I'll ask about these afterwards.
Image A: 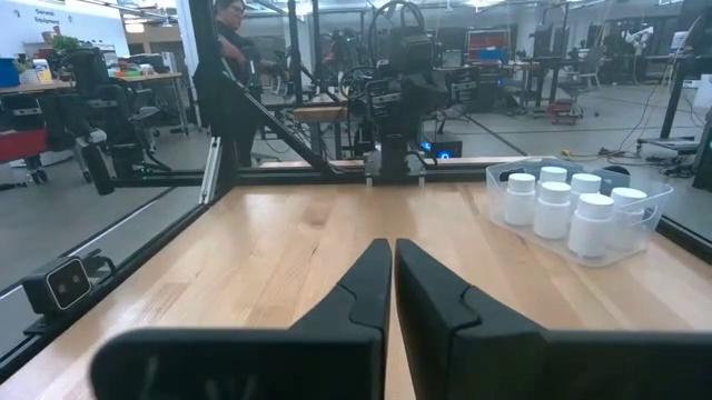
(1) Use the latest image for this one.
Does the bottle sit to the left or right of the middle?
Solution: right
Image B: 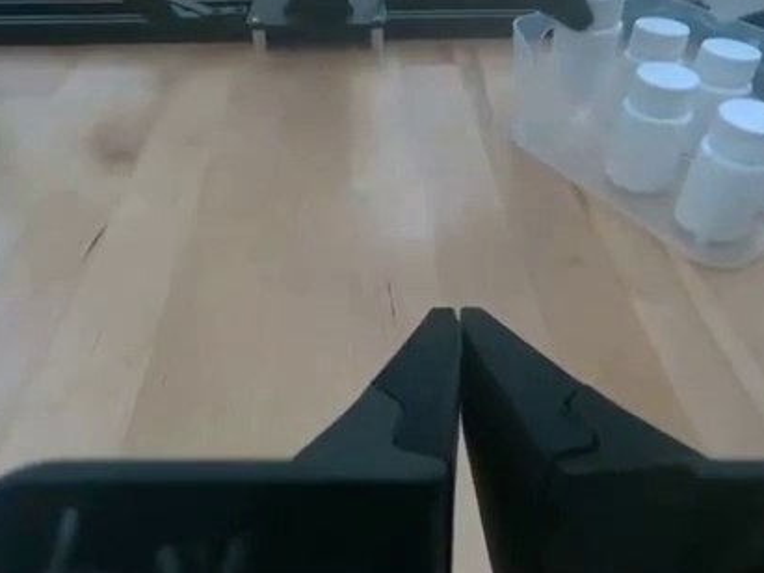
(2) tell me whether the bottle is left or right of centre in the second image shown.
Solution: right
